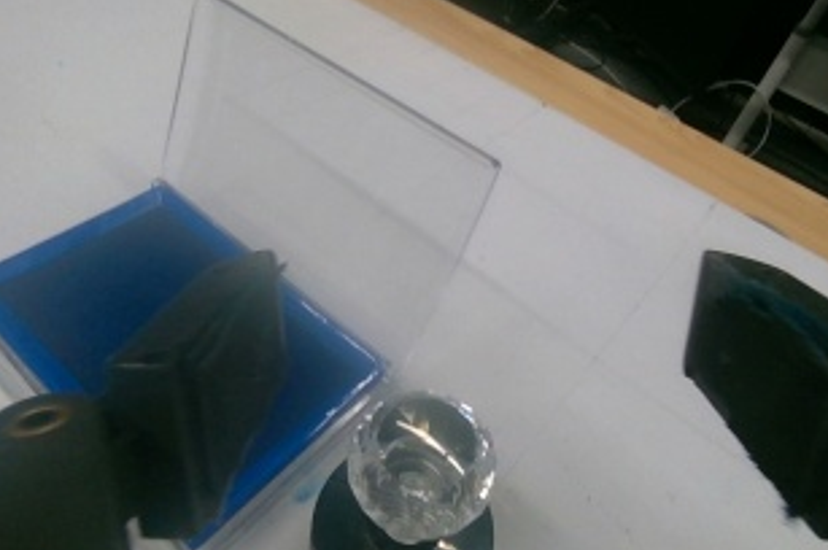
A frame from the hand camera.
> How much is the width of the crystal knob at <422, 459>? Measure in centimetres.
3.3 cm
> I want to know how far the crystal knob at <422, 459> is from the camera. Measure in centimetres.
12.9 cm
